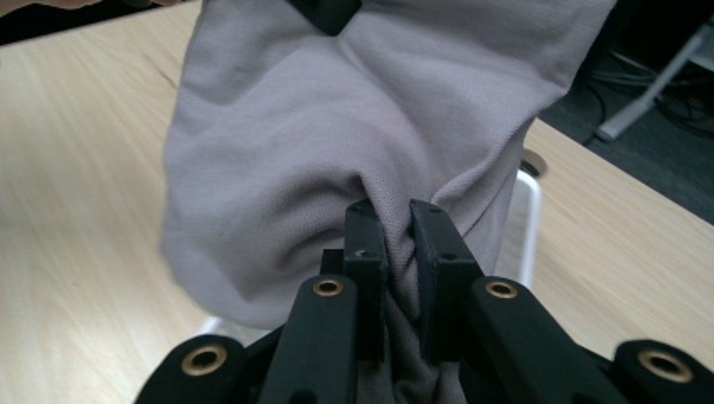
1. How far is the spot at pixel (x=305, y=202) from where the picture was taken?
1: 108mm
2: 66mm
1
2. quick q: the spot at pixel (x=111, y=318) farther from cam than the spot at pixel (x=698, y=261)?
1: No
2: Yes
1
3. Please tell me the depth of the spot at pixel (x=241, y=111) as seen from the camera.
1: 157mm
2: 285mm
1
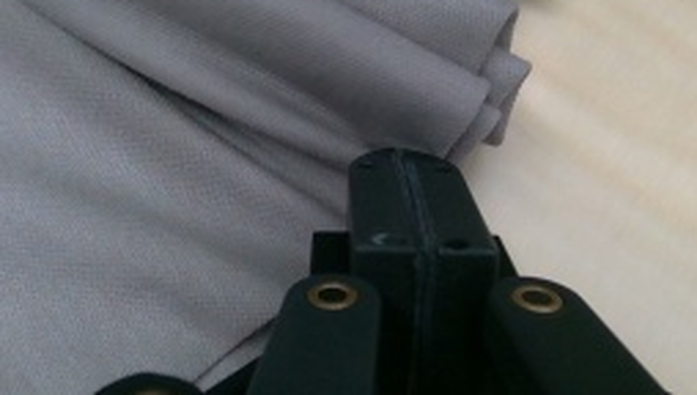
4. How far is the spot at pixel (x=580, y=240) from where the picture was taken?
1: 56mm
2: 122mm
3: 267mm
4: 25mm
2
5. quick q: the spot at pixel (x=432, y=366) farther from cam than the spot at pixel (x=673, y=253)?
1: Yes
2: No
2
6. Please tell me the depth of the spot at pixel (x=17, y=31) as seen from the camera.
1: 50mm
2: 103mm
2
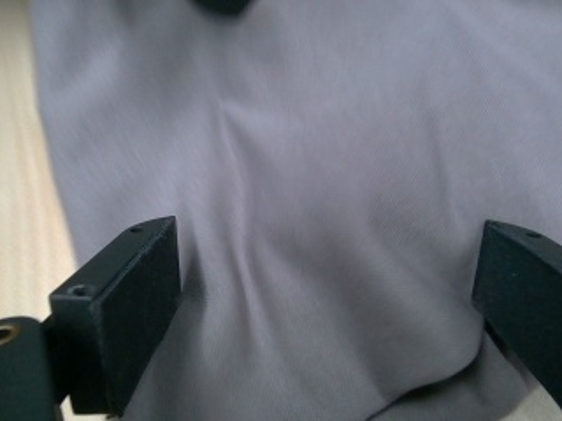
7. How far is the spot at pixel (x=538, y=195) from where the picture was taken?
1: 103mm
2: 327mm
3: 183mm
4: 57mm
1
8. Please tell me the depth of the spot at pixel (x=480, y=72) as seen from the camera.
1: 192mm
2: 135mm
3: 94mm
2
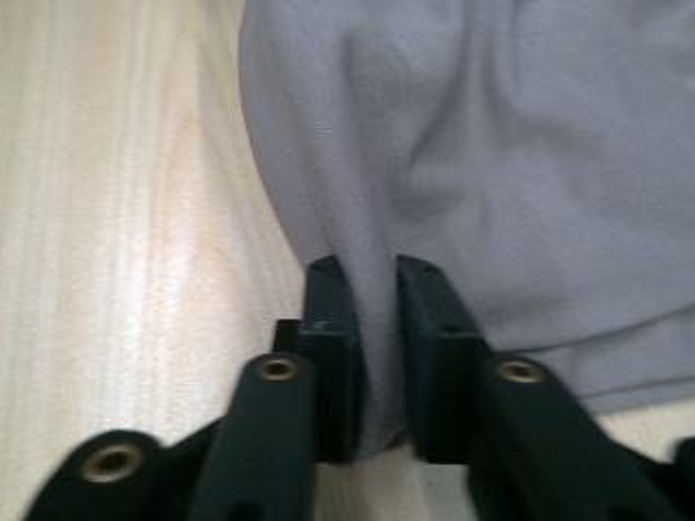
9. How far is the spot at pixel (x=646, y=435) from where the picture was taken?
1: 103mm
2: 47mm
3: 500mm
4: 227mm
1
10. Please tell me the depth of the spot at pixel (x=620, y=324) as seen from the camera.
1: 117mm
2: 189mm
1
